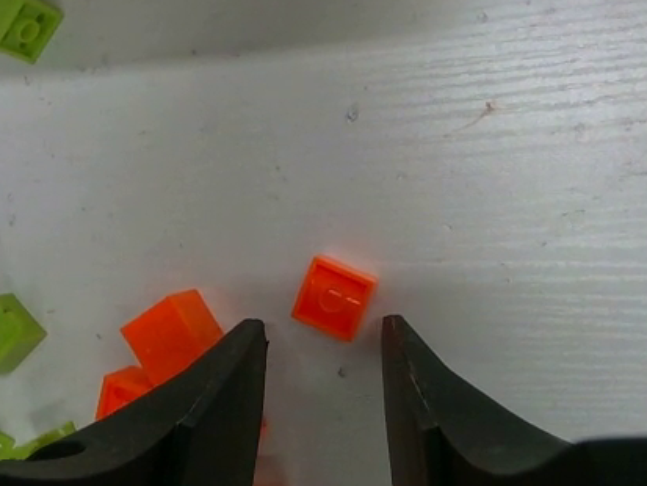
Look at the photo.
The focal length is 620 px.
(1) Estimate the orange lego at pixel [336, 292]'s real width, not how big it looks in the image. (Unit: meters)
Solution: 0.016 meters
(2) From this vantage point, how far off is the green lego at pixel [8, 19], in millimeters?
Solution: 151 millimeters
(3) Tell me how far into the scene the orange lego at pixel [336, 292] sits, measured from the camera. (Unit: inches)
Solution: 5.8 inches
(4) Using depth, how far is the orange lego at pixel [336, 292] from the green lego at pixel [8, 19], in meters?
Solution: 0.105 meters
